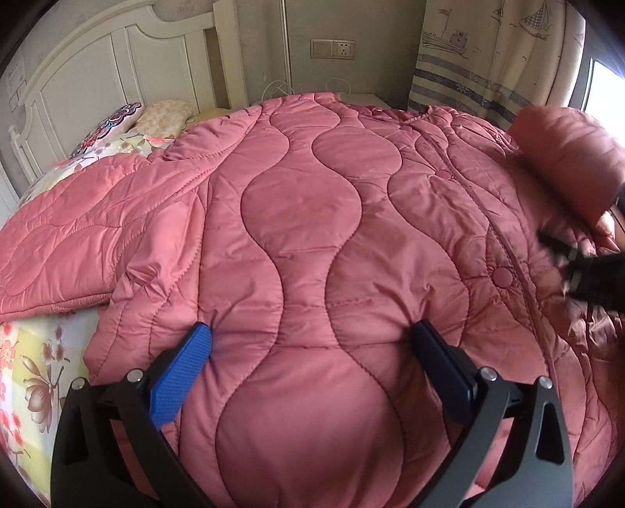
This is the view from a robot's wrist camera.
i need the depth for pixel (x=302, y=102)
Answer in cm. I'd estimate 25.1 centimetres.
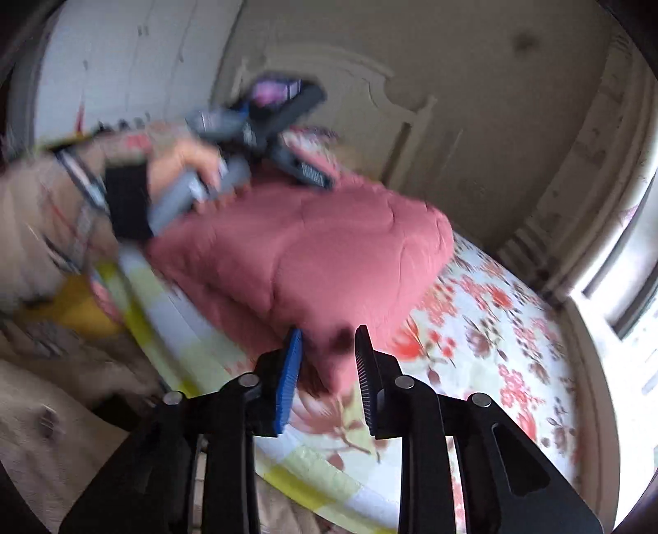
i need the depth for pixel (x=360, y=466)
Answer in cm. I'd estimate 13.9 centimetres.
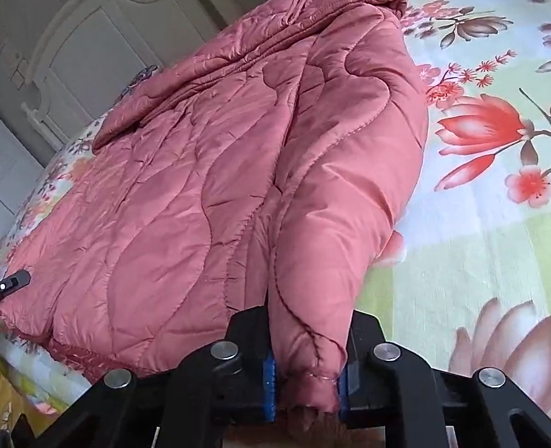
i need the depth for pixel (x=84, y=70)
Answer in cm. I'd estimate 137.6 centimetres.
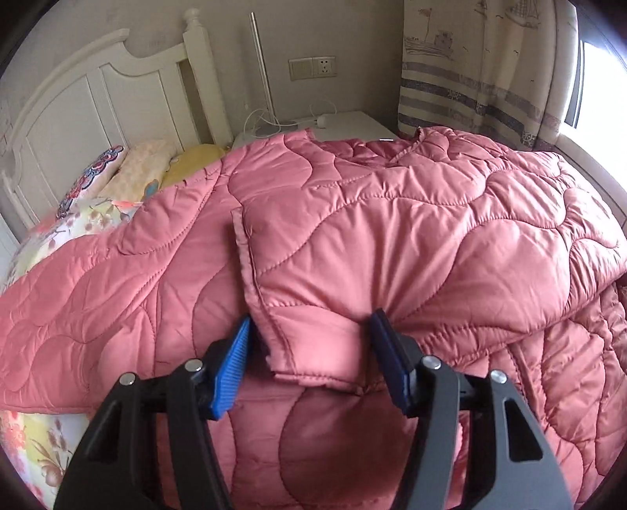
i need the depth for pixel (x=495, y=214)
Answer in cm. I'd estimate 12.2 centimetres.
